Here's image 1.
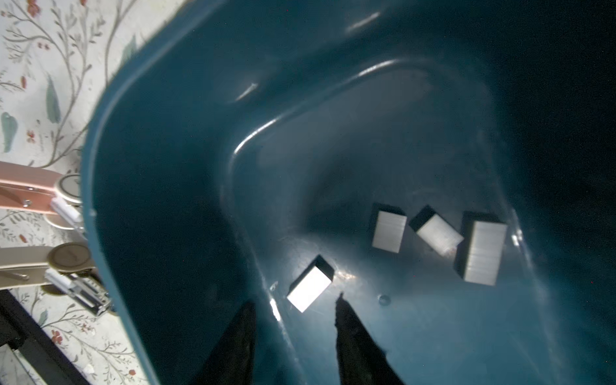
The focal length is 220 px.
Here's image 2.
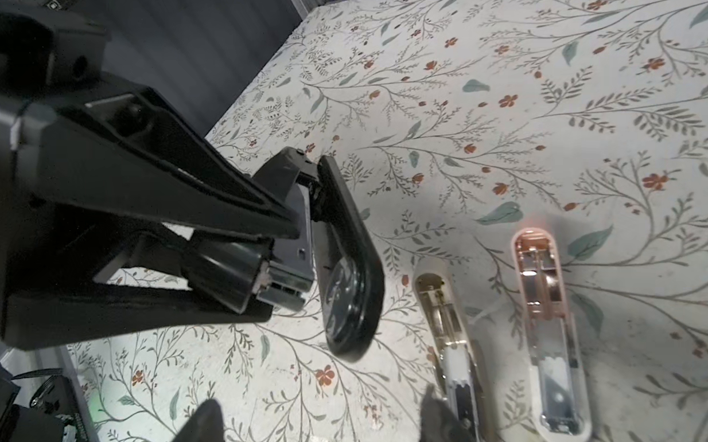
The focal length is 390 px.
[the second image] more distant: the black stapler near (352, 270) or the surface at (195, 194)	black stapler near (352, 270)
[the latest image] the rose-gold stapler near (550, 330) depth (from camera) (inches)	9.1
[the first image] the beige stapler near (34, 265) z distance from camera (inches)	5.8
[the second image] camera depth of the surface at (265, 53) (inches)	30.9
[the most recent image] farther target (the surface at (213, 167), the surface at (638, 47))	surface at (638, 47)
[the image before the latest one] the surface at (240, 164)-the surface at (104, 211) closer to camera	surface at (104, 211)
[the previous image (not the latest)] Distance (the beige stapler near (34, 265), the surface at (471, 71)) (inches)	11.2
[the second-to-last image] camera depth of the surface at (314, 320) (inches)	5.2
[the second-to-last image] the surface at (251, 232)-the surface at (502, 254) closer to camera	surface at (502, 254)
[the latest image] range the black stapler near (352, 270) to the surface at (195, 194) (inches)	2.4
